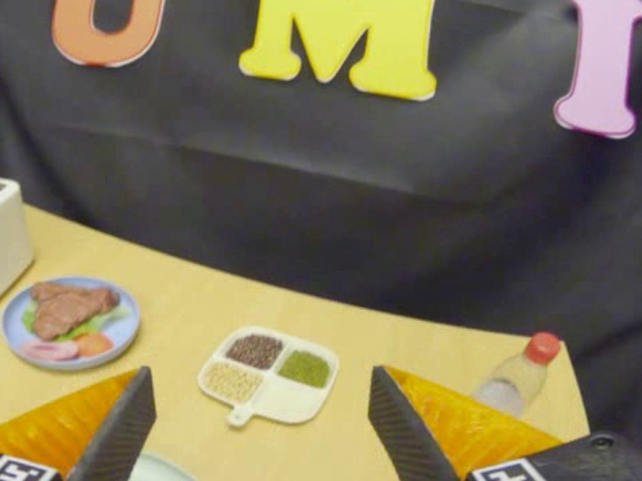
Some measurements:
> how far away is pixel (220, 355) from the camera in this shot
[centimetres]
~54.8 cm
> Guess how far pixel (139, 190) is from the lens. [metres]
~0.885 m
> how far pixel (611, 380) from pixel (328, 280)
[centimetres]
~82.4 cm
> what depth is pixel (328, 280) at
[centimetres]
~89.9 cm
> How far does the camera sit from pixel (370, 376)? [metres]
~0.577 m
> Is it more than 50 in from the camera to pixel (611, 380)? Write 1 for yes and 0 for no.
0
